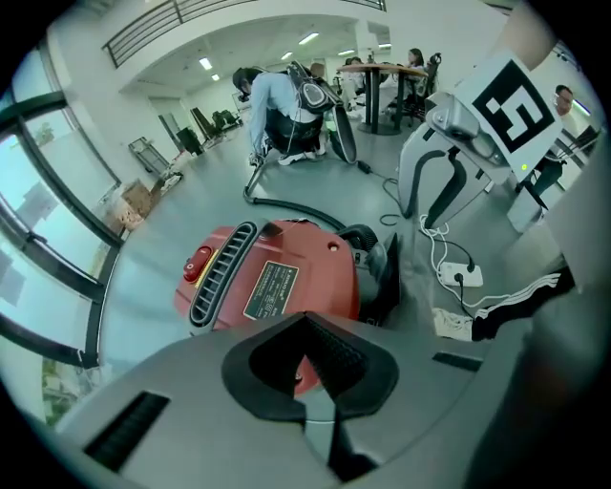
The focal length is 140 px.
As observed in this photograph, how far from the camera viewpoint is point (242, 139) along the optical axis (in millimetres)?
2219

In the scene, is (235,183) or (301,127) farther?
(235,183)

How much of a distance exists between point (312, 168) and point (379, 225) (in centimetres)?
69.4

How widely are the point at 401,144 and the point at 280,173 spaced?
1215mm

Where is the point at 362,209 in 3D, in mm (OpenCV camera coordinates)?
(310, -177, 725)

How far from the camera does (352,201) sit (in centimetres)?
77.1

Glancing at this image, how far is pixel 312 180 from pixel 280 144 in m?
0.45

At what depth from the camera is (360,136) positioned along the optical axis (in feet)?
4.30

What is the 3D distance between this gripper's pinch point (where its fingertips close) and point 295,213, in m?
0.72

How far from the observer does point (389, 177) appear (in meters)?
0.84

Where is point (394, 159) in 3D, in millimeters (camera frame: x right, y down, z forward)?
(729, -666, 954)

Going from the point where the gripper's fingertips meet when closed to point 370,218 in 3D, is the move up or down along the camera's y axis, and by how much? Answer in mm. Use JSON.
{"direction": "up", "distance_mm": 179}

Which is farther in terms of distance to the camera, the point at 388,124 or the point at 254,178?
the point at 388,124

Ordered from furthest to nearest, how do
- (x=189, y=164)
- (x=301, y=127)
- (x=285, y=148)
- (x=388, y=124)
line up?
(x=189, y=164) > (x=388, y=124) > (x=285, y=148) > (x=301, y=127)

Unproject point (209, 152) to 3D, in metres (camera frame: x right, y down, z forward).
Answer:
(-1.953, -1.893, 2.415)

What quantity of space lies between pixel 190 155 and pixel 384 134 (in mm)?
4479

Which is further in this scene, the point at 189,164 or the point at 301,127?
the point at 189,164

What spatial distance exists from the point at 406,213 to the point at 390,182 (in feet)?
2.77

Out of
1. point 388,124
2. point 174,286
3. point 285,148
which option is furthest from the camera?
point 388,124

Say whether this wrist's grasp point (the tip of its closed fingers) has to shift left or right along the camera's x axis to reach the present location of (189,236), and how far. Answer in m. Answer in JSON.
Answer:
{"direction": "left", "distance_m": 0.848}

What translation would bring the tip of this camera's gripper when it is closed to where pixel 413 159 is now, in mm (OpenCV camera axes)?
(112, -144, 12)

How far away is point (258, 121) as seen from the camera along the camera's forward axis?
82.0 centimetres

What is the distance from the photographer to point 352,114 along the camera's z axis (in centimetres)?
178.1

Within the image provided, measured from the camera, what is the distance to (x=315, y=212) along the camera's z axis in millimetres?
725

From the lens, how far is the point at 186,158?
2.83 meters

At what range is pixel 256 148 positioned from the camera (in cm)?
99.1

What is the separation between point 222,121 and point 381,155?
745.2 centimetres
